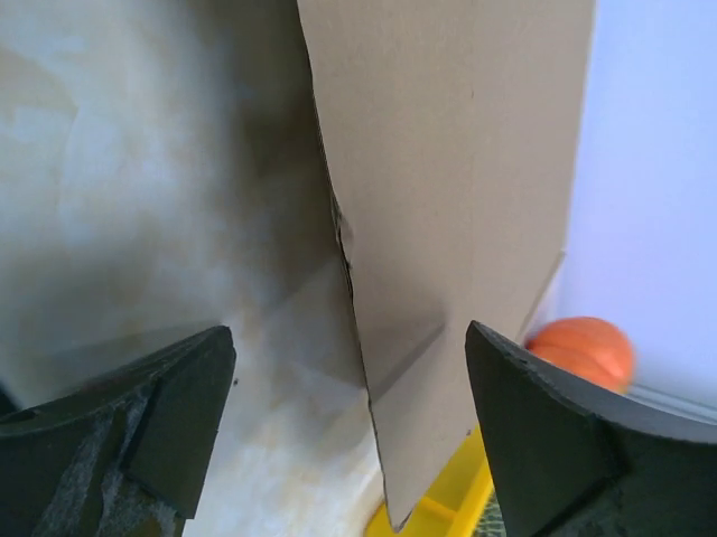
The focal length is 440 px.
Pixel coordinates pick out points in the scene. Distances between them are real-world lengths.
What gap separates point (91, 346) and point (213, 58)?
0.281ft

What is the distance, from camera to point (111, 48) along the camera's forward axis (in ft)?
0.33

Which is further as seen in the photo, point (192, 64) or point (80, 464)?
point (192, 64)

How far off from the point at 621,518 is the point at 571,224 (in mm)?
755

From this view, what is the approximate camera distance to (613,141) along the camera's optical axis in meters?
0.64

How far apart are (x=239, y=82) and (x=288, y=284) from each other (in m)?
0.07

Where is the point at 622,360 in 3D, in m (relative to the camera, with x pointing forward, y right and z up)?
(0.571, 0.347, -0.117)

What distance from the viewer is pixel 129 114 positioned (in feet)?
0.35

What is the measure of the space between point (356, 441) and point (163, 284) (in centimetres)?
16.5

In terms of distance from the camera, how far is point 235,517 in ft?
0.58

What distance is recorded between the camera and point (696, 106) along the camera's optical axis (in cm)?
56.8

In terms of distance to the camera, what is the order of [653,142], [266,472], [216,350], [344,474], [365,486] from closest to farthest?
[216,350]
[266,472]
[344,474]
[365,486]
[653,142]

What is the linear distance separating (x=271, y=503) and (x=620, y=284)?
0.74 metres

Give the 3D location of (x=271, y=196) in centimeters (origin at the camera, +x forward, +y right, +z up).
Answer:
(15.5, -3.1, 2.7)

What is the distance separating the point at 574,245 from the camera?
757 millimetres

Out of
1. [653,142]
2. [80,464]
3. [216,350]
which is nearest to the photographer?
[80,464]

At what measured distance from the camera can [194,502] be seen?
0.12 metres

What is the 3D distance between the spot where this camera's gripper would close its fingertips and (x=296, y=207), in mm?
52

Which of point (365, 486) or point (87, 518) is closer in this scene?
point (87, 518)

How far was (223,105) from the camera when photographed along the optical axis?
0.427 feet

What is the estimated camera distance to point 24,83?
0.294 ft

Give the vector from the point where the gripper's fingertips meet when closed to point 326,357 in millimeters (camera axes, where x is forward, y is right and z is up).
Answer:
(57, -11, -20)

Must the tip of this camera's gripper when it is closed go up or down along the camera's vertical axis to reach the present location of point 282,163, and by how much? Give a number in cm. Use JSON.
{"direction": "up", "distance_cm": 5.9}

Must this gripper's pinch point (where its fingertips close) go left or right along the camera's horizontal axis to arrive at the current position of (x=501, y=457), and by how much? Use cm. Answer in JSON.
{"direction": "right", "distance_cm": 4.1}

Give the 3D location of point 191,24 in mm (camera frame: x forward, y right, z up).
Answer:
(116, -45, 66)

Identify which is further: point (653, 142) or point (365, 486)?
point (653, 142)

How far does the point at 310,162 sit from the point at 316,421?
121 millimetres
